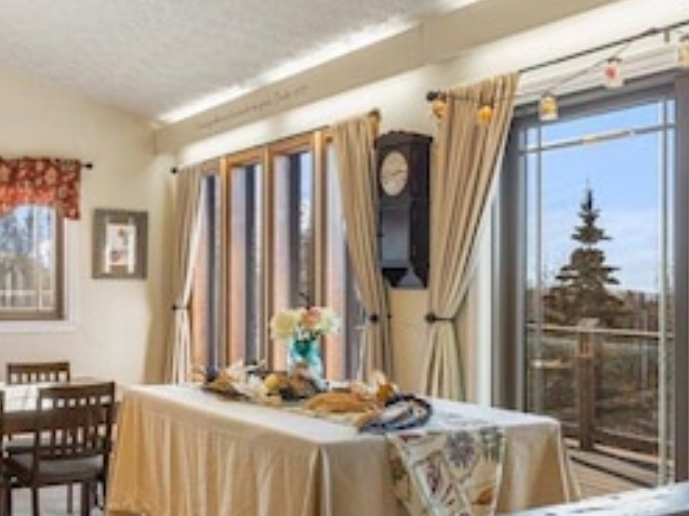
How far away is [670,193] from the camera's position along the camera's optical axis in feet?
11.3

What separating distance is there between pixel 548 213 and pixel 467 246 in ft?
1.32

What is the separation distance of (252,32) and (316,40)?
0.36 m

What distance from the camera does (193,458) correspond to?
2515mm

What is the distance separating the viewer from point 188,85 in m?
5.69

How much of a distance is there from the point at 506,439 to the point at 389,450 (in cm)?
42

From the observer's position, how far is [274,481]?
212cm

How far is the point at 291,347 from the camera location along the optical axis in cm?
298

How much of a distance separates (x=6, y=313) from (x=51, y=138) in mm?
1396

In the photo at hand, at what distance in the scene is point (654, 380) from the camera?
348 centimetres

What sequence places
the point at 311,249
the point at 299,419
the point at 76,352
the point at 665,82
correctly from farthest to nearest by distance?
the point at 76,352
the point at 311,249
the point at 665,82
the point at 299,419

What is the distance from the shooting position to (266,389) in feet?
8.80

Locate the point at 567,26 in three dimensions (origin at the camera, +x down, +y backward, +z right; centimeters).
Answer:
(-94, -359, 89)

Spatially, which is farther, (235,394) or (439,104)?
(439,104)

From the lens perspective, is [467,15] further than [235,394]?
Yes

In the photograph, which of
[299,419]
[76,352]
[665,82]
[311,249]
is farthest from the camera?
[76,352]

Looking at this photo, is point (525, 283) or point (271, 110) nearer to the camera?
point (525, 283)

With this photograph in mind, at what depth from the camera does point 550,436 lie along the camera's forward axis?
96.3 inches

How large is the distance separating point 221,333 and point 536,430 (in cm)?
402

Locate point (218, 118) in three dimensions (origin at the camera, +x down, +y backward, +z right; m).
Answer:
(-0.97, -5.79, -0.90)

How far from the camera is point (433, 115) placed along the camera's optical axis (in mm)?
4131

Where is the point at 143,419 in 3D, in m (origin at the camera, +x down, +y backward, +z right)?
(0.58, -2.83, -0.72)

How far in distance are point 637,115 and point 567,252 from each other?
647 millimetres
